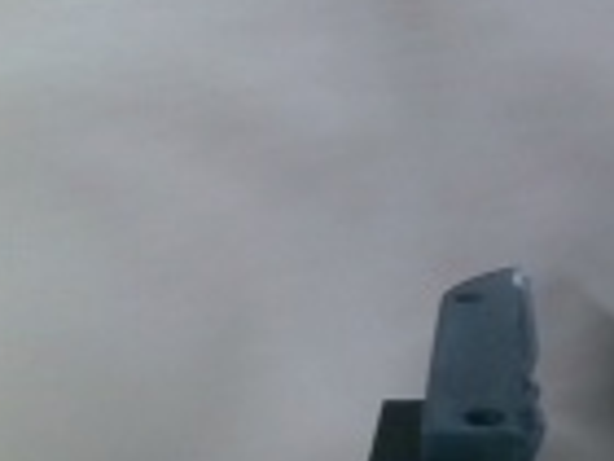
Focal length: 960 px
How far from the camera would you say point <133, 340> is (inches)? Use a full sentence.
Measured from the camera, point <133, 340> is 5.5 inches away.
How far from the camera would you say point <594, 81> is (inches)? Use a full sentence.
Measured from the camera, point <594, 81> is 5.7 inches away.
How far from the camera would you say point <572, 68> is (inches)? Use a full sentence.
Measured from the camera, point <572, 68> is 5.9 inches away.
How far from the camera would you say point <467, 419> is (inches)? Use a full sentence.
Measured from the camera, point <467, 419> is 3.0 inches away.
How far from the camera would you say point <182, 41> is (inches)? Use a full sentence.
Measured from the camera, point <182, 41> is 7.1 inches away.
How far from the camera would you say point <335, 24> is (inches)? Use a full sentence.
Measured from the camera, point <335, 24> is 6.7 inches away.
